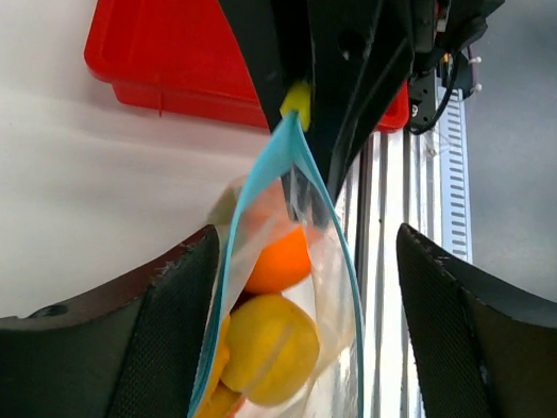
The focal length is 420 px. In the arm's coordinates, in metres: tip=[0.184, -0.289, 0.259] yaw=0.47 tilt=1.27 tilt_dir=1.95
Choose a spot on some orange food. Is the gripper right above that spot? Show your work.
Orange food: pixel (282, 266)
Going straight down, the gripper lands at: (248, 286)
Gap right in the image ≈ 0.018 m
Gap up in the image ≈ 0.011 m
Image right, in the arm's axes = (cos(yaw), sin(yaw)) = (cos(0.47), sin(0.47)) = (0.892, 0.453)
Image up, in the arm's axes = (-sin(yaw), cos(yaw)) = (-0.453, 0.892)
Move = gap right · image right + gap up · image up = 0.018 · (0.892, 0.453) + 0.011 · (-0.453, 0.892) = (0.011, 0.018) m
Target = tip + move = (0.184, -0.289) + (0.011, 0.018) = (0.195, -0.271) m
Distance to move = √(0.011² + 0.018²) = 0.021 m
Lined up (within 0.02 m)? 0.021 ≥ 0.02, so no
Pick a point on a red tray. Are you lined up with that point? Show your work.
Red tray: pixel (162, 43)
Going straight down, the gripper lands at: (248, 286)
Gap right in the image ≈ -0.090 m
Gap up in the image ≈ 0.262 m
Image right, in the arm's axes = (cos(yaw), sin(yaw)) = (cos(0.47), sin(0.47)) = (0.892, 0.453)
Image up, in the arm's axes = (-sin(yaw), cos(yaw)) = (-0.453, 0.892)
Move = gap right · image right + gap up · image up = -0.090 · (0.892, 0.453) + 0.262 · (-0.453, 0.892) = (-0.199, 0.193) m
Target = tip + move = (0.184, -0.289) + (-0.199, 0.193) = (-0.015, -0.096) m
Distance to move = √((-0.199)² + 0.193²) = 0.277 m
Lined up (within 0.02 m)? 0.277 ≥ 0.02, so no
